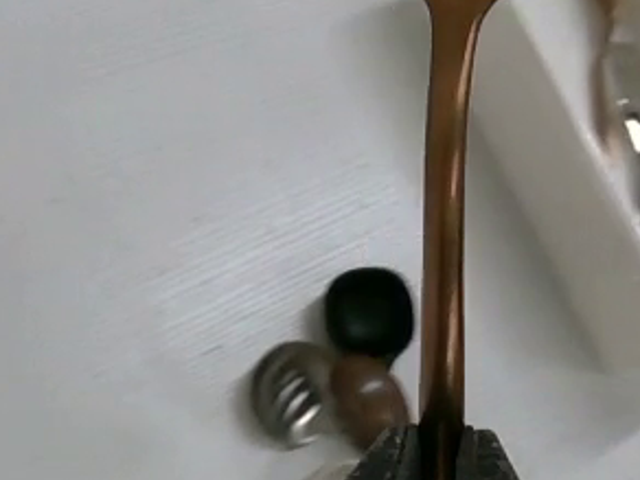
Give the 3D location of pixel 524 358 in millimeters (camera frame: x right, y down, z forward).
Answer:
(111, 64, 455)

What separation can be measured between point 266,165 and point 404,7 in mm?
128

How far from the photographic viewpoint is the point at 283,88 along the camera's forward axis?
0.47m

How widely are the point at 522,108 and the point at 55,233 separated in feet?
0.76

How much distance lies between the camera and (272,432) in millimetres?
396

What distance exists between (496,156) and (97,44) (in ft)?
0.69

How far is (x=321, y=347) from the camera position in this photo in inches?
16.22

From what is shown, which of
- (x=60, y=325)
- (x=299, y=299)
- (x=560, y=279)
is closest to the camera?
(x=60, y=325)

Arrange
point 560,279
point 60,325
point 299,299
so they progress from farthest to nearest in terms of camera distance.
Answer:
point 560,279 → point 299,299 → point 60,325

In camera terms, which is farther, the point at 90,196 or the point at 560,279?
the point at 560,279

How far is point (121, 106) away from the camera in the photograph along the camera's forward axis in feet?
1.45

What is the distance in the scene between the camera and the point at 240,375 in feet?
1.37

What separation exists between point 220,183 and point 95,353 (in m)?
0.10

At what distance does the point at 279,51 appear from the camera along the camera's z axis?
1.548 ft

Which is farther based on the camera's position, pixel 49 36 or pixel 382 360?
pixel 49 36

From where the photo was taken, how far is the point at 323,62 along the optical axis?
476 millimetres

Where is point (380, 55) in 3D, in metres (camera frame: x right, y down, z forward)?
(0.034, -0.100, 0.486)

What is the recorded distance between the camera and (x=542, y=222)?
46.6 cm

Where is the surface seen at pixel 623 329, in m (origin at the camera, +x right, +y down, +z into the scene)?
(0.158, 0.046, 0.429)

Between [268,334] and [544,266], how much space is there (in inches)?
6.31

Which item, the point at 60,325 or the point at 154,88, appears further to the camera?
the point at 154,88

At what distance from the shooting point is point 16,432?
15.30 inches

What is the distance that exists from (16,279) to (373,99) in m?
0.20
